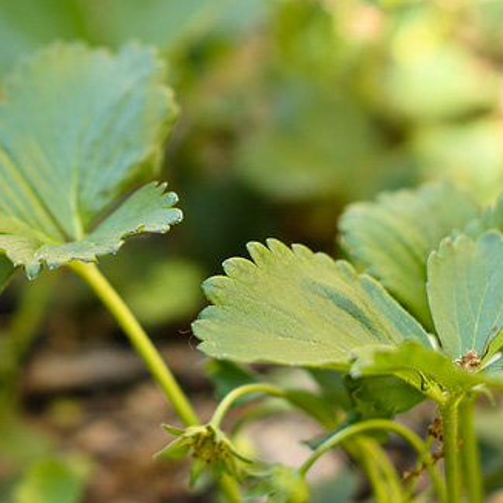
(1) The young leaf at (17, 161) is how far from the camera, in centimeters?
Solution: 41.0 centimetres
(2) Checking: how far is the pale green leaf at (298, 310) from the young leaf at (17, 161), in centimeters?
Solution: 9.6 centimetres
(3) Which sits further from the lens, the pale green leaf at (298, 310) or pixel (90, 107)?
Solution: pixel (90, 107)
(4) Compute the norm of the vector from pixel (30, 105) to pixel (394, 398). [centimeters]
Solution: 12.9 centimetres
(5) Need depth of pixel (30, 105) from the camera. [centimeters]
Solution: 41.8 centimetres
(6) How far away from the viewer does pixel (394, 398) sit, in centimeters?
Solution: 35.5 centimetres
